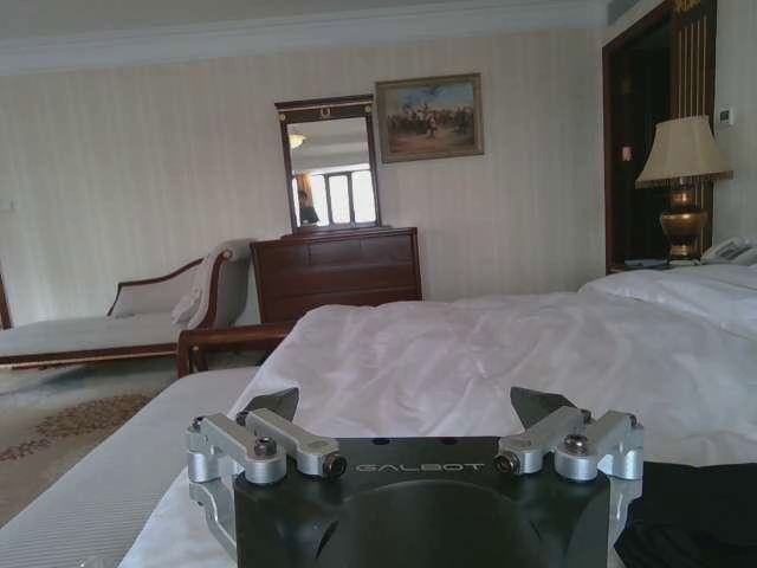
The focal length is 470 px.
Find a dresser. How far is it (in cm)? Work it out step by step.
Pixel: (367, 266)
Endpoints: (255, 281), (418, 263)
Size in the image = sqrt((418 - 255)**2 + (281 - 263)**2) = 164 px
True size ~ 114.6 cm
Distance from the camera = focal length * true size / size in the image = 470 * 114.6 / 164 = 328.4 cm
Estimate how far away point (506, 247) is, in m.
3.760
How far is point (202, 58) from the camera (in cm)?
348.9
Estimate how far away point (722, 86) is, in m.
2.418
